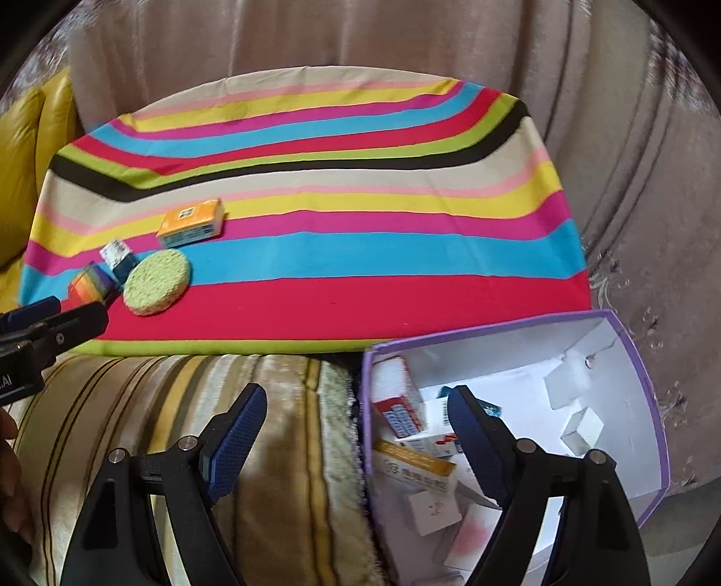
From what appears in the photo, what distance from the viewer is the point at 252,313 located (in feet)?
0.70

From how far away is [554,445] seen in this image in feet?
0.79

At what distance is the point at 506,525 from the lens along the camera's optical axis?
41mm

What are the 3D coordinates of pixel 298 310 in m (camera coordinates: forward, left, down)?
(0.216, 0.045, -0.001)

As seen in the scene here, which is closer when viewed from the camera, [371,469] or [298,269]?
[371,469]

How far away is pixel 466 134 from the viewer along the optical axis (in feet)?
1.27

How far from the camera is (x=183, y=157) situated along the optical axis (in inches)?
16.99

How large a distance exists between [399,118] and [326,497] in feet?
1.99

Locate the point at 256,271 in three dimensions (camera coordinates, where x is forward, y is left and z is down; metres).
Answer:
(0.241, 0.091, -0.037)

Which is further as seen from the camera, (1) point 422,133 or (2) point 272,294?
(1) point 422,133

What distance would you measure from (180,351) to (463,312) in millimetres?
233

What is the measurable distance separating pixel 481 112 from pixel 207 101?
0.58m

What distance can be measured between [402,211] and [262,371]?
0.24 metres

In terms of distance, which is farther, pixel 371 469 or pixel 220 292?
pixel 220 292

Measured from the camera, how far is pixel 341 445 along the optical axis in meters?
0.15

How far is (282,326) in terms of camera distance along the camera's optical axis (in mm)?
206

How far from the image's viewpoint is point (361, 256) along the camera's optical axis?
25.6cm
